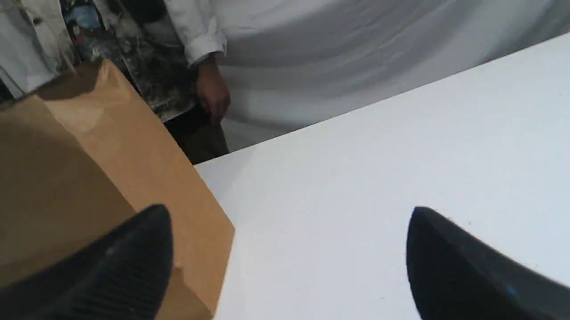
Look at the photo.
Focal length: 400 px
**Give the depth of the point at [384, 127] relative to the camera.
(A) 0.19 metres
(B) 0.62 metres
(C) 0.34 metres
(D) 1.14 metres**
(B) 0.62 metres

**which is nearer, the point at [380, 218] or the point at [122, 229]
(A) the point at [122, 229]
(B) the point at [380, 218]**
(A) the point at [122, 229]

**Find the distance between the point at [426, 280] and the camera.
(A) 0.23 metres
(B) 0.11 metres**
(B) 0.11 metres

